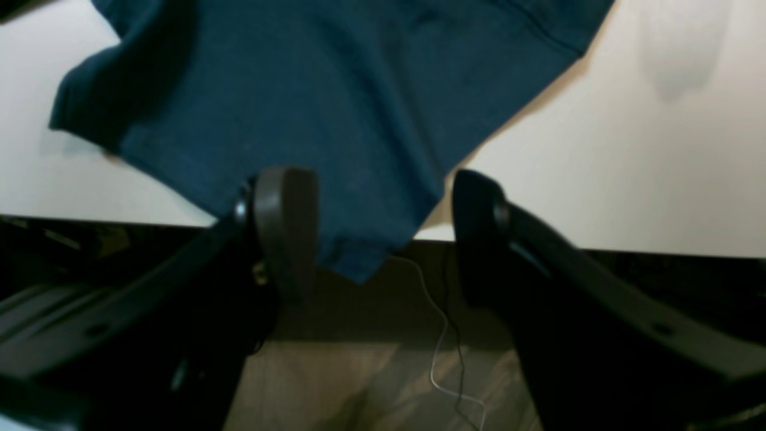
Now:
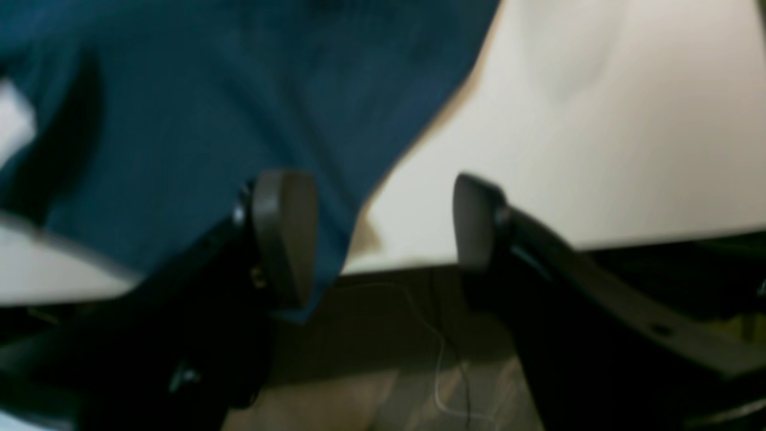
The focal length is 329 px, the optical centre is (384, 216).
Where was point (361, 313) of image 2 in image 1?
[371, 283]
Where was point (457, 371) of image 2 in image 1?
[456, 353]
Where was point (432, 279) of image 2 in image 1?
[447, 262]
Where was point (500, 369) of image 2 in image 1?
[498, 358]
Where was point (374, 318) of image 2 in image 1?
[383, 290]
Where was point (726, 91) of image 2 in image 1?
out of view
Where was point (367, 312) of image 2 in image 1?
[377, 284]
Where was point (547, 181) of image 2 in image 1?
[640, 176]
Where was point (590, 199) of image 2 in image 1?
[679, 201]
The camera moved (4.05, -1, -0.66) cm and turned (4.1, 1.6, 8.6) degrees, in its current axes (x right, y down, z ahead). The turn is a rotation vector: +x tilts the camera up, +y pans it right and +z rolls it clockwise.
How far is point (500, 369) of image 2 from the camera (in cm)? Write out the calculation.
In image 1: (498, 358)
Lens distortion: small
With the camera's turn undone = (498, 358) rotated by (-4.1, -1.6, -8.6) degrees = (513, 366)
Parallax in x = 513 - 500 = 13 px
Pixels from centre = 513 - 384 = 129 px
Depth = (focal length * move right - pixels from centre * move ahead) / parallax = (329 * 4.05 - 129 * (-0.66)) / 13 = (1332.45 - (-85.14)) / 13 = 1417.59 / 13 = 109.0 cm
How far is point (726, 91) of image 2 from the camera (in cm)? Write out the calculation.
In image 1: out of view, so can't triangulate
Estimated depth ≈ 22.5 cm
